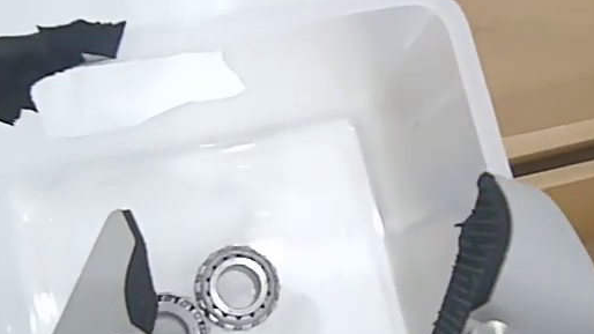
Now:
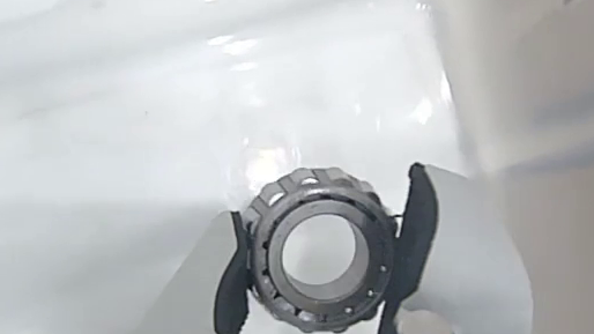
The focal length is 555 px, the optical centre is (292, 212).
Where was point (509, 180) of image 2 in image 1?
[406, 236]
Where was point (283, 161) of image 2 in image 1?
[264, 217]
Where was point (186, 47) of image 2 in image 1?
[208, 148]
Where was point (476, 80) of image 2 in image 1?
[385, 172]
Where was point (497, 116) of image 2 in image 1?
[396, 193]
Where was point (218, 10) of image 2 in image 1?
[229, 127]
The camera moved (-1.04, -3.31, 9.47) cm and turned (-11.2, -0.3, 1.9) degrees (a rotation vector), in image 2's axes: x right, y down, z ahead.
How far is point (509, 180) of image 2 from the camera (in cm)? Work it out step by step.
In image 1: (406, 236)
Lens distortion: small
Without the rotation = (406, 236) rotated by (11.2, 0.3, -1.9) degrees = (409, 123)
Parallax in x = 409 - 509 = -100 px
Pixels from centre = 409 - 292 = 117 px
Depth = (focal length * move right - pixels from centre * move ahead) / parallax = (555 * (-1.04) - 117 * 9.47) / (-100) = (-577.2 - 1107.99) / (-100) = -1685.19 / (-100) = 16.9 cm
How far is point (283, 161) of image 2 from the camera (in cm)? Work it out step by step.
In image 1: (264, 217)
Lens distortion: small
Without the rotation = (264, 217) rotated by (11.2, 0.3, -1.9) degrees = (265, 108)
Parallax in y = 108 - 161 = -53 px
Pixels from centre = 108 - 212 = -104 px
Depth = (focal length * move down - pixels from centre * move ahead) / parallax = (555 * (-3.31) - (-104) * 9.47) / (-53) = (-1837.05 - (-984.88)) / (-53) = -852.17 / (-53) = 16.1 cm
